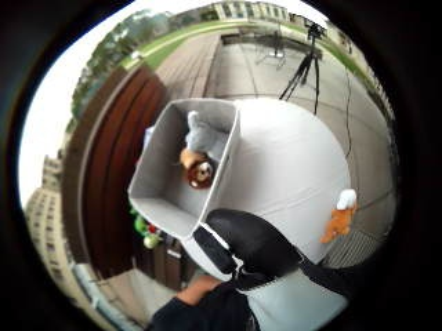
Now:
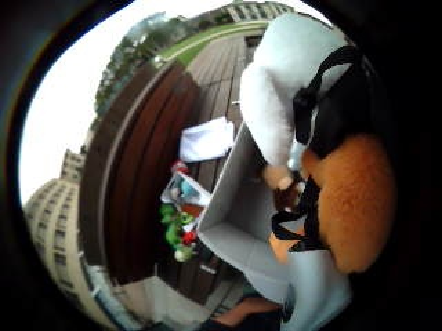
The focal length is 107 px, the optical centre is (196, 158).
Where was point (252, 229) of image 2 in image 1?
[181, 203]
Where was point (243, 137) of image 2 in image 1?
[166, 130]
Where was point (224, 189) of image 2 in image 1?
[152, 169]
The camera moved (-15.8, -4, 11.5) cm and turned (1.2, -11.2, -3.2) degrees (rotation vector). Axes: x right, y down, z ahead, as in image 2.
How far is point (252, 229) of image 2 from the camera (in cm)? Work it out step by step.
Match in image 1: (181, 203)
Lens distortion: too large to triangulate
Depth by eye ~ 26.2 cm
